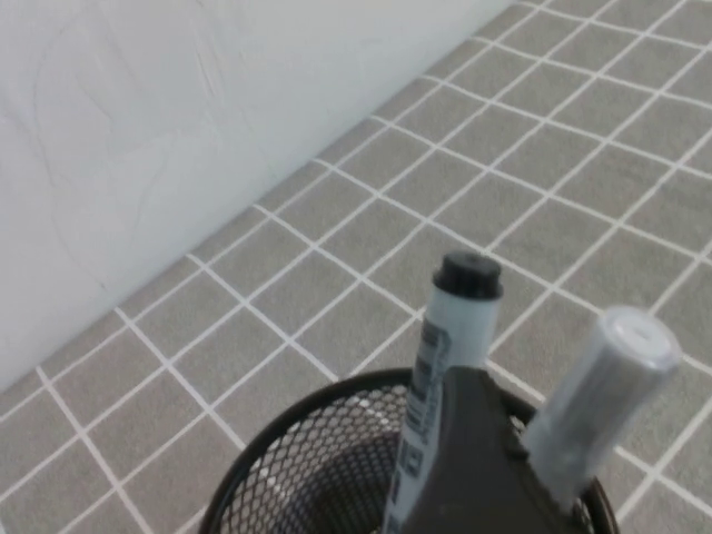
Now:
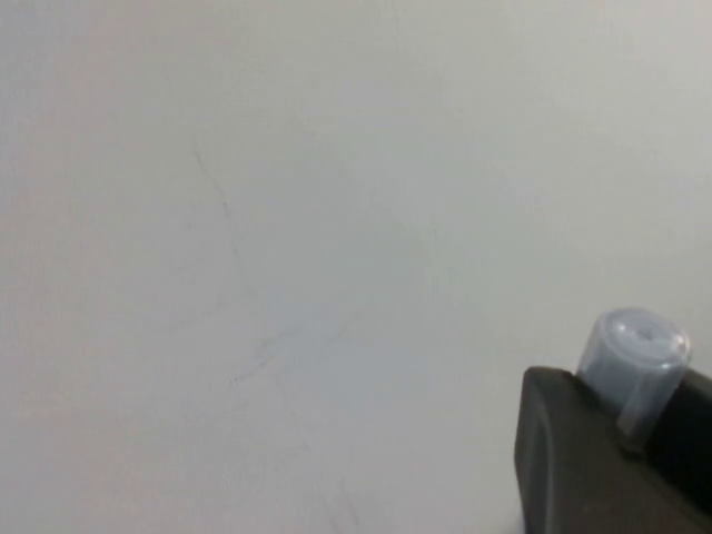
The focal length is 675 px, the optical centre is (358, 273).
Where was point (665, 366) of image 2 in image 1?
moved
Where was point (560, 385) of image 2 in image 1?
on the gripper
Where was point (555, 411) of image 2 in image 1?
on the gripper
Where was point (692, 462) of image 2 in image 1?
on the gripper
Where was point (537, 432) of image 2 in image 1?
on the gripper
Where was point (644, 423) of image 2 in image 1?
on the gripper
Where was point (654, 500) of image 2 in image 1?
on the gripper
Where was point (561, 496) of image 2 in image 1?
on the gripper
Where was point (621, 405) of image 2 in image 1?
on the gripper
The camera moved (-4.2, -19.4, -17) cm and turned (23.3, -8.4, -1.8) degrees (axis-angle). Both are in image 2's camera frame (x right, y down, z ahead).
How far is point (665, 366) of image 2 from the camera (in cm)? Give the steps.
Same point in image 1: it moved, so can't triangulate
Depth ≈ 9.6 cm
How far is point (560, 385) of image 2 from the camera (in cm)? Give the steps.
Same point in image 1: it moves with the camera, so can't triangulate
Depth ≈ 10.4 cm
